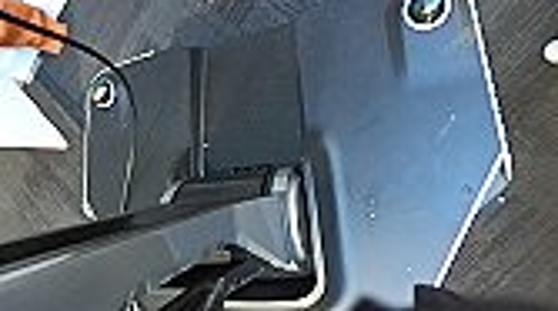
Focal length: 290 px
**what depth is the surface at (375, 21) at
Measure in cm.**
Approximately 39.8 centimetres

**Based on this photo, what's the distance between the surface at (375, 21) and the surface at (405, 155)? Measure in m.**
Approximately 0.186 metres

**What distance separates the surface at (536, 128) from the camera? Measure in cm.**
Approximately 58.1 centimetres

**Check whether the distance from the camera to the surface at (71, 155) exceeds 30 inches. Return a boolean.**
True

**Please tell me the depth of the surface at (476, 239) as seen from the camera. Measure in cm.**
Approximately 61.7 centimetres

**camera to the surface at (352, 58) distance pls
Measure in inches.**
Approximately 16.1 inches

